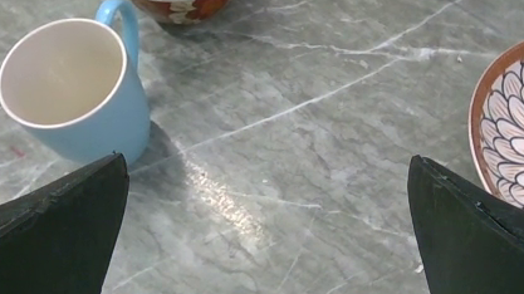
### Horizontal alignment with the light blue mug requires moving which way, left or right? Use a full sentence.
For alignment with the light blue mug, the direction of travel is left.

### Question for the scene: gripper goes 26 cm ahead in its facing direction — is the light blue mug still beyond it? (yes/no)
No

